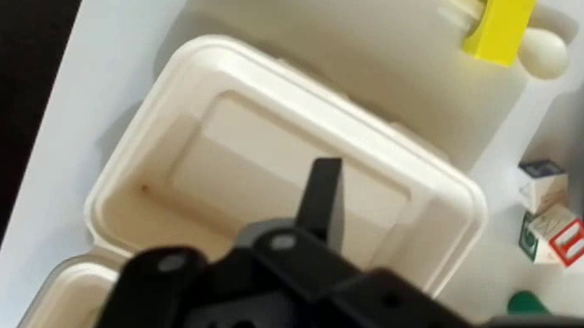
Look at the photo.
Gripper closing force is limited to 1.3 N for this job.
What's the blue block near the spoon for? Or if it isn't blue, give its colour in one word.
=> Yellow
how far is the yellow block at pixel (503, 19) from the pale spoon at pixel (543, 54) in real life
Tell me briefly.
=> Around 0.060 m.
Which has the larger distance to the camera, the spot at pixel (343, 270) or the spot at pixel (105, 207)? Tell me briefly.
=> The spot at pixel (105, 207).
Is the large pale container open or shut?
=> The container is open.
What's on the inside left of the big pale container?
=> a small brown spot
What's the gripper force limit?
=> 1.3 N
